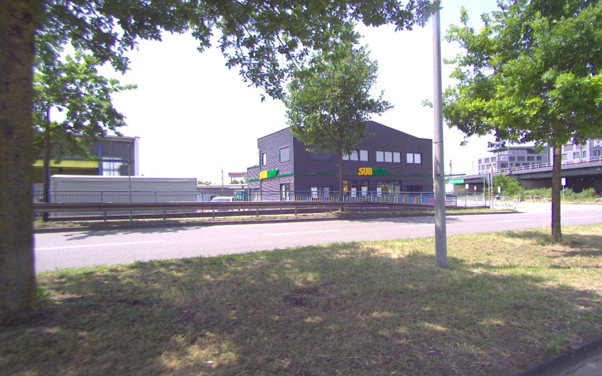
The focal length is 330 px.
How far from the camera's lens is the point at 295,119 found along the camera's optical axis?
54.0ft

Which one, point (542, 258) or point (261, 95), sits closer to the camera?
point (261, 95)

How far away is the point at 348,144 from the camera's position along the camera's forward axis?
59.0ft

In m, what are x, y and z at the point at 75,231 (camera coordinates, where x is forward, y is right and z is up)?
(10.05, -6.80, -1.25)

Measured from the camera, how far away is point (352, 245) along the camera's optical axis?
292 inches

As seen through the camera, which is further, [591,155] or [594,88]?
[591,155]

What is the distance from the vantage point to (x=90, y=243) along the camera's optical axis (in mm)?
8111

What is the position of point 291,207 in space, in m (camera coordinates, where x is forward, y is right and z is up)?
(19.10, -0.53, -1.10)

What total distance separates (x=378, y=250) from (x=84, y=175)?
14.0 metres

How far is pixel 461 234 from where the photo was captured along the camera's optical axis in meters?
9.47

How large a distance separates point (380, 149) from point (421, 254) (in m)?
27.9

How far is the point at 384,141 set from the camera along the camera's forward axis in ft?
110

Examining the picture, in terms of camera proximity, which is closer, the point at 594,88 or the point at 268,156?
the point at 594,88

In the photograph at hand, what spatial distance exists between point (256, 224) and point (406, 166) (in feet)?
86.6

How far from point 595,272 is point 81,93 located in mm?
15731

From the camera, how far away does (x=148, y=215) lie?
1329cm

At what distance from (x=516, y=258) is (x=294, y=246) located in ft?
14.6

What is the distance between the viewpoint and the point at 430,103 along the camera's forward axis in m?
6.17

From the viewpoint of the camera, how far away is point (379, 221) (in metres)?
14.3

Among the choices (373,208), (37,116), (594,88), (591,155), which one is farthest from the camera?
(591,155)

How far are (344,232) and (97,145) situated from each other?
71.4ft

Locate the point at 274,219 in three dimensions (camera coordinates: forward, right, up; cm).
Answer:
(1438, -113, -133)

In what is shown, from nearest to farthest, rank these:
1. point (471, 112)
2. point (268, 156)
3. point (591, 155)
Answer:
point (471, 112), point (268, 156), point (591, 155)
